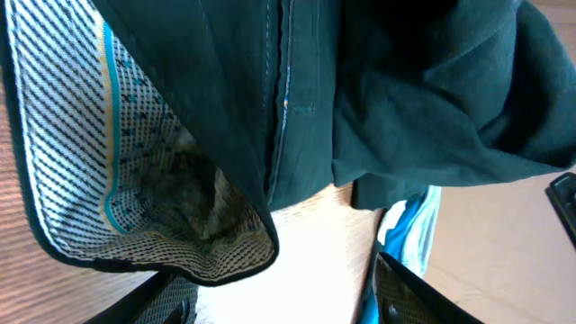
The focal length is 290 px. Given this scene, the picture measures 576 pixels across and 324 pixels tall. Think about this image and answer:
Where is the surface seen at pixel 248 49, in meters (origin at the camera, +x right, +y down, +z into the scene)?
(-0.014, -0.041, 0.104)

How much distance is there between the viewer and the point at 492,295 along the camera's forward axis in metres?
0.715

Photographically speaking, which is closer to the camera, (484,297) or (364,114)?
(364,114)

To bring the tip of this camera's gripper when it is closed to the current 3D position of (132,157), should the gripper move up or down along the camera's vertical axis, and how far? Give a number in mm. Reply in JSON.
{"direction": "up", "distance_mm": 35}

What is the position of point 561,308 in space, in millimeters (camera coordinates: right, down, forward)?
(605, 323, 643)

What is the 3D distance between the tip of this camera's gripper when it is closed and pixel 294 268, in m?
0.170

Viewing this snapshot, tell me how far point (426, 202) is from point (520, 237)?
16.84 inches

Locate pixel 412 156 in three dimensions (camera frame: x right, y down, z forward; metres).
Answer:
(0.065, -0.003, 0.153)

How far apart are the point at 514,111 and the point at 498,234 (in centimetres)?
74.3

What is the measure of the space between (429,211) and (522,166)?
0.385 metres

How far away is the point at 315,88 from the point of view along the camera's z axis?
0.140m

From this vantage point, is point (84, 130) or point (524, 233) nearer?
point (84, 130)

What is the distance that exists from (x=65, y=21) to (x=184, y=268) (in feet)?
0.241

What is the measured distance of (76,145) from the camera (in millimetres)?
87

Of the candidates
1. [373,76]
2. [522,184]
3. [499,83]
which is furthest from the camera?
[522,184]

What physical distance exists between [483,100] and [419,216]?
0.372 m

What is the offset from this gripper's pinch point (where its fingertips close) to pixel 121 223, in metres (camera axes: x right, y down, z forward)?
(-0.058, -0.012, 0.008)

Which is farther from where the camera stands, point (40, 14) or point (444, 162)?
point (444, 162)

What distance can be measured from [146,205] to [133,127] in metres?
0.030

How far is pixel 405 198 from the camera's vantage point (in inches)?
11.55

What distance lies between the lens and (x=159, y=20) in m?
0.078

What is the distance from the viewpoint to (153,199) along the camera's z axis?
11.0 centimetres

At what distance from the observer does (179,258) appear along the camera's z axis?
8.8 cm

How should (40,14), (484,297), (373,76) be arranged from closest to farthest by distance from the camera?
(40,14), (373,76), (484,297)

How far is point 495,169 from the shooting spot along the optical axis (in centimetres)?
12.9

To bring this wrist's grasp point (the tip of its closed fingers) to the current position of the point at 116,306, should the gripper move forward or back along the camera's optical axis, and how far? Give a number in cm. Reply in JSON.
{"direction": "back", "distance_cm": 3.5}

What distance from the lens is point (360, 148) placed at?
0.180 meters
